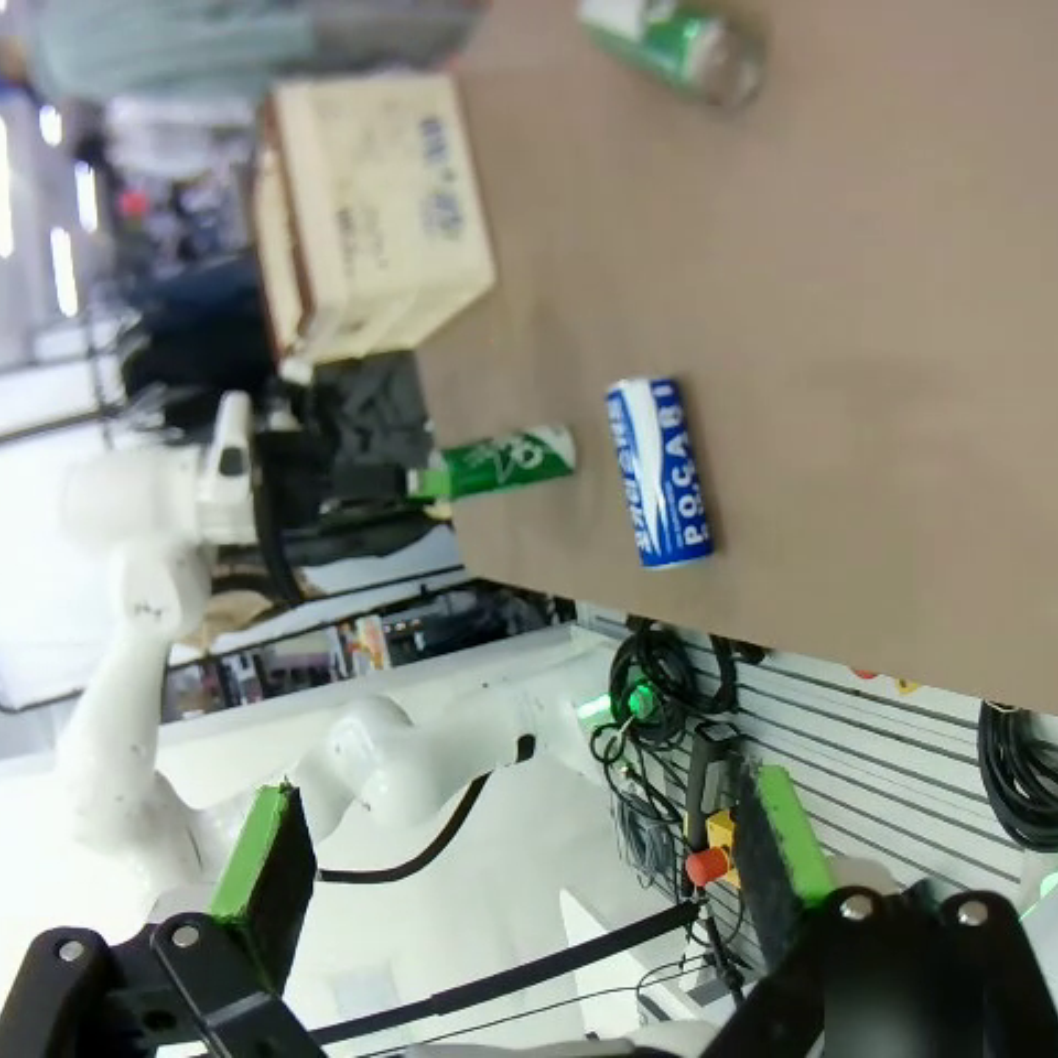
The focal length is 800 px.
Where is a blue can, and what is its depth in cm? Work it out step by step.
Location: (657, 472)
Opposite edges: (639, 381), (678, 564)
Span in pixels = sqrt((678 - 639)**2 + (564 - 381)**2) = 187 px
True span ~ 13.0 cm
Distance from the camera = focal length * true span / span in pixels = 800 * 13.0 / 187 = 55.6 cm
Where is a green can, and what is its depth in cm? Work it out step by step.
Location: (541, 452)
Opposite edges: (411, 484), (574, 446)
Span in pixels = sqrt((574 - 411)**2 + (484 - 446)**2) = 167 px
True span ~ 15.7 cm
Distance from the camera = focal length * true span / span in pixels = 800 * 15.7 / 167 = 75.2 cm
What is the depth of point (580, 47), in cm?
54.5
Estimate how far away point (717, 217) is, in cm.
46.7
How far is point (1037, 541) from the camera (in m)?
0.306
